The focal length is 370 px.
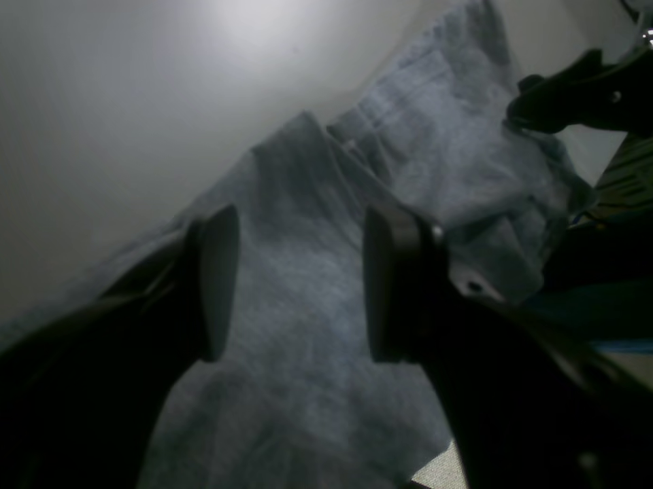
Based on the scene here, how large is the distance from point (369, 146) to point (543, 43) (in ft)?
1.101

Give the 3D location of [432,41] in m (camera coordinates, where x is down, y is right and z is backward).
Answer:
(-0.156, 0.081, -0.288)

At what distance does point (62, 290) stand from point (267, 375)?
10.2 centimetres

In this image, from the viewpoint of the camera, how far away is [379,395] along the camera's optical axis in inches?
8.23

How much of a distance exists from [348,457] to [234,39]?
259mm

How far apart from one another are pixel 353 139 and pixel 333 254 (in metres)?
0.074

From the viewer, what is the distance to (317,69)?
0.262 metres

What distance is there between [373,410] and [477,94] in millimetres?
248

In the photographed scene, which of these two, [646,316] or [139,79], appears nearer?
[139,79]

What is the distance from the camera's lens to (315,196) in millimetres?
220

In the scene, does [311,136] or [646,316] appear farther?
[646,316]

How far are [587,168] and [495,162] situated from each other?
205 mm

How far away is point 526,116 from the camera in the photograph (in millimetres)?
302

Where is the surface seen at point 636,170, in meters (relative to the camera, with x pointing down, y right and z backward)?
(-0.124, 0.521, -0.638)

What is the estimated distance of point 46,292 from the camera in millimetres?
155

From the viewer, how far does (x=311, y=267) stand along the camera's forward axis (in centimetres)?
21.1

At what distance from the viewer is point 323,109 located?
25.4cm

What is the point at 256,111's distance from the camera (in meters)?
0.230

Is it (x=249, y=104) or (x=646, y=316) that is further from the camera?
(x=646, y=316)

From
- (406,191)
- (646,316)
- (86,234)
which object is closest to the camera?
(86,234)

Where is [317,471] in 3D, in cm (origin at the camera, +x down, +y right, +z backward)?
(11.7, -0.5, -18.8)

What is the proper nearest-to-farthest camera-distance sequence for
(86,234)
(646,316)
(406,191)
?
1. (86,234)
2. (406,191)
3. (646,316)

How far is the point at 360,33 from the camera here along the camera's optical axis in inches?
11.46
